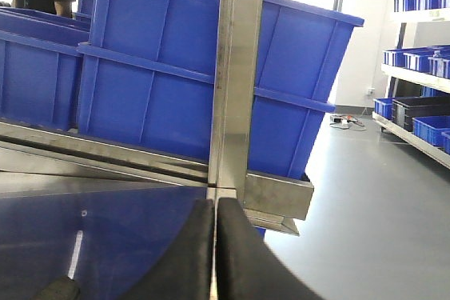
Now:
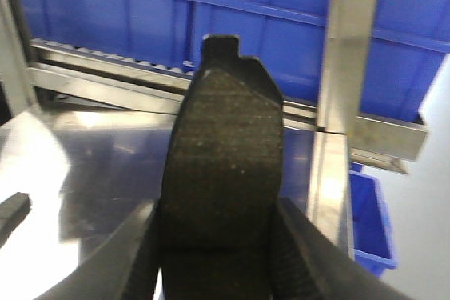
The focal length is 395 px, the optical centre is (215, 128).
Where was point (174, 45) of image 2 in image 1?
[58, 103]
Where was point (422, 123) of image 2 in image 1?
[308, 180]
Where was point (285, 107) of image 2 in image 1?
[177, 165]
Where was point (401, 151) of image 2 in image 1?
[291, 209]
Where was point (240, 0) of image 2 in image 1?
[130, 55]
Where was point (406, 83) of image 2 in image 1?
[291, 141]
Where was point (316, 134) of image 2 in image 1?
[208, 189]
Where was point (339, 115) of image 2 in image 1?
[229, 172]
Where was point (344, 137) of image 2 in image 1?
[236, 192]
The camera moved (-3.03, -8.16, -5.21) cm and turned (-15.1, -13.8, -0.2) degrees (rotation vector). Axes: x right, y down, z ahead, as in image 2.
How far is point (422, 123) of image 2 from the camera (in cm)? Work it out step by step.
Match in image 1: (308, 180)
Lens distortion: small
With the camera's turn undone = (308, 180) rotated by (15.1, 13.8, 0.2) degrees = (417, 75)
Shift in y = 75 − 123 = -48 px
Pixels from centre = 75 − 128 = -53 px
Depth = (focal length × move down − pixels from centre × move ahead) / shift = (395 × (-8.16) − (-53) × (-5.21)) / (-48) = (-3223.2 − 276.13) / (-48) = -3499.33 / (-48) = 72.9 cm
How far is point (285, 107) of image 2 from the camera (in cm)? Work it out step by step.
Match in image 1: (177, 165)
Lens distortion: small
With the camera's turn undone = (177, 165) rotated by (15.1, 13.8, 0.2) degrees = (273, 60)
Shift in y = 60 − 107 = -47 px
Pixels from centre = 60 − 128 = -68 px
Depth = (focal length × move down − pixels from centre × move ahead) / shift = (395 × (-8.16) − (-68) × (-5.21)) / (-47) = (-3223.2 − 354.28) / (-47) = -3577.48 / (-47) = 76.1 cm
